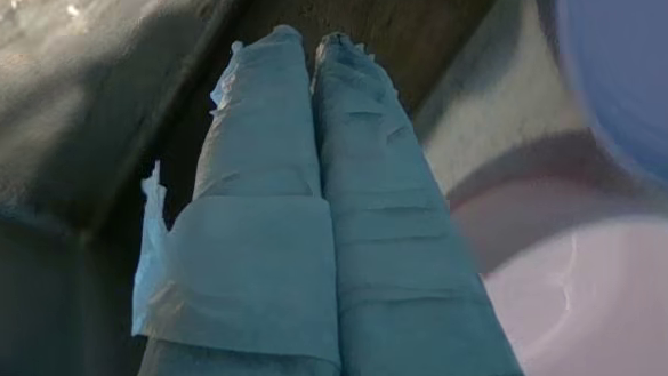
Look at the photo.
**which of the spot at x=88, y=256 and the spot at x=636, y=165 does the camera see from farther away
Return JSON.**
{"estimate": "spot at x=88, y=256"}

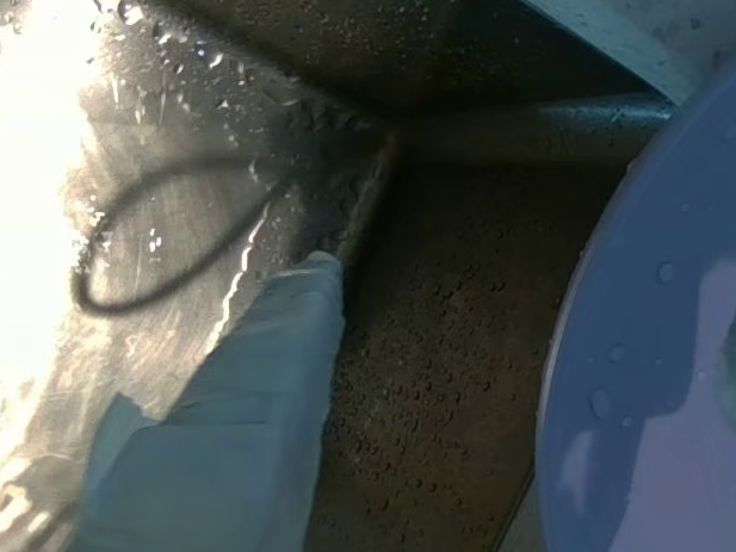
**which of the spot at x=33, y=240 and the spot at x=464, y=57 does the camera see from farther away
Return JSON.**
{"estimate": "spot at x=33, y=240"}

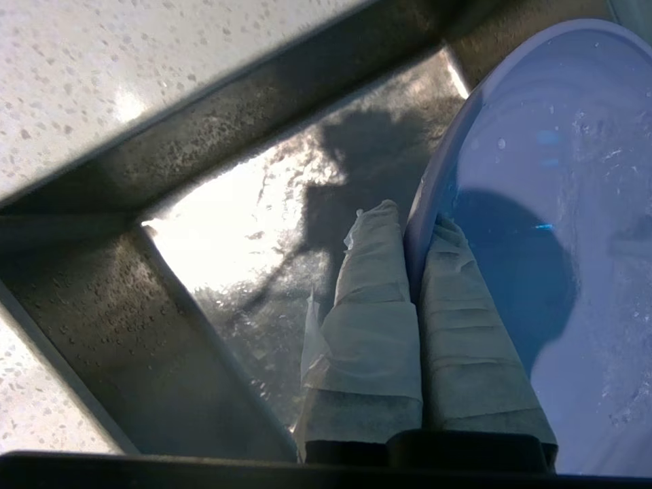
**which of the spot at x=174, y=30 and the spot at x=75, y=327 does the camera see from farther away
Return JSON.**
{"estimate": "spot at x=75, y=327"}

